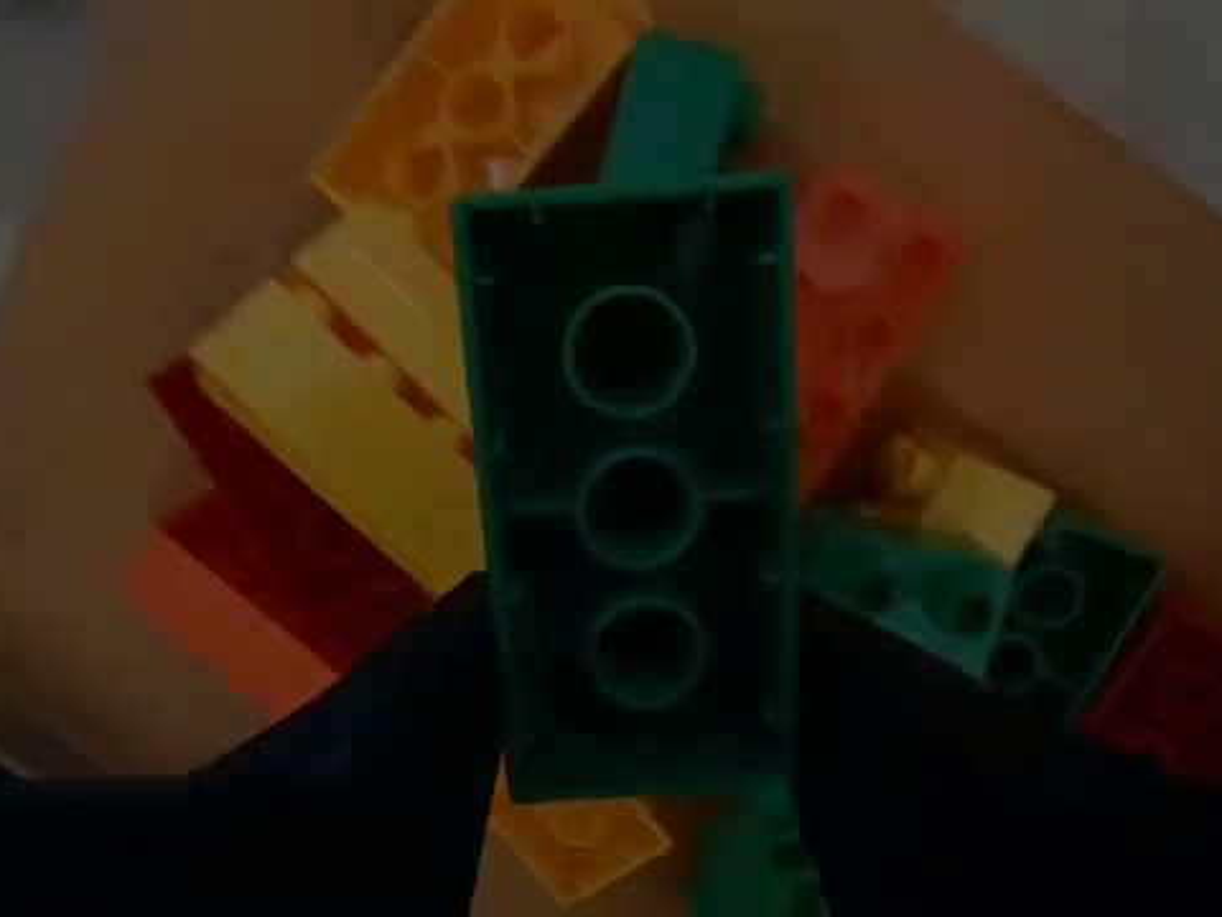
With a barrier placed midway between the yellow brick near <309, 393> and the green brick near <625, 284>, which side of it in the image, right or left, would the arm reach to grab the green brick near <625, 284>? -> right
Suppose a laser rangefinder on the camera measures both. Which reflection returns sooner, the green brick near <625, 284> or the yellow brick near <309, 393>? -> the green brick
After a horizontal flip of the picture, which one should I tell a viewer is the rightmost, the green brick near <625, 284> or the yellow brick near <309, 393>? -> the yellow brick
